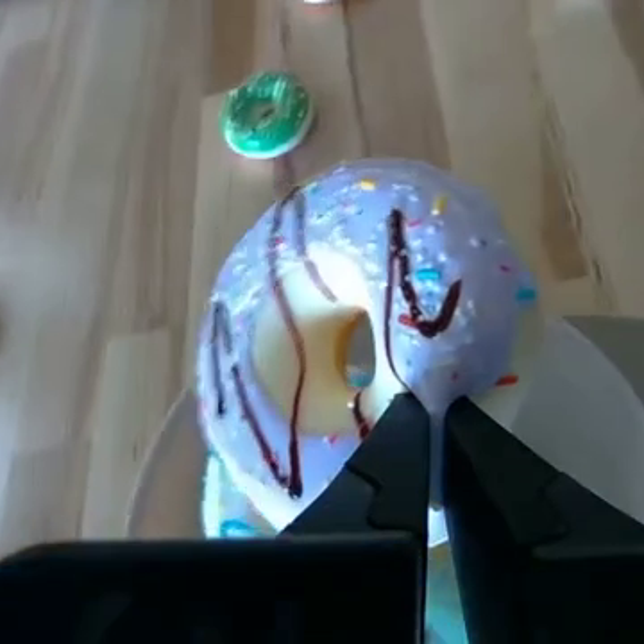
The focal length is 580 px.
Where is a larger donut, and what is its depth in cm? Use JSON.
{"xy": [380, 244], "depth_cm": 11.6}
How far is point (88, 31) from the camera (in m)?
0.40
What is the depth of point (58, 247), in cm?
31.5
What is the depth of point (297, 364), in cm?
12.1
